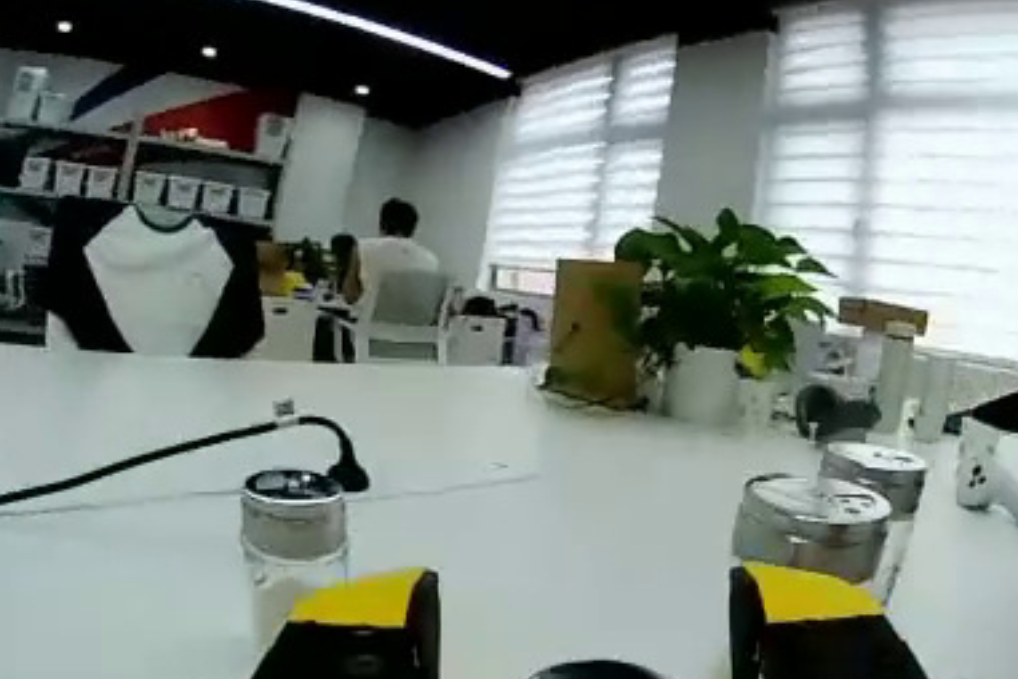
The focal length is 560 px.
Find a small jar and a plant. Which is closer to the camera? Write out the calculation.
Small jar: at (289, 506), depth ≈ 18.0 cm
Plant: at (728, 290), depth ≈ 88.7 cm
Comparison: 18.0 < 88.7
Closer to the camera: small jar
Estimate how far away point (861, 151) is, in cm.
229.5
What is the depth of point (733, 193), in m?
2.746
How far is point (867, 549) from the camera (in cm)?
15.1
